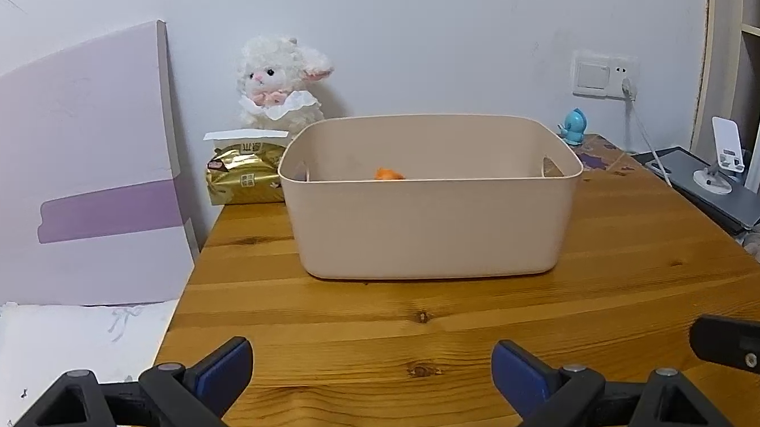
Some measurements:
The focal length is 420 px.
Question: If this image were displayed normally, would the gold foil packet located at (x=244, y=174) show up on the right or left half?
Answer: left

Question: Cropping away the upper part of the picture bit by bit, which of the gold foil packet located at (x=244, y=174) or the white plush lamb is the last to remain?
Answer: the gold foil packet

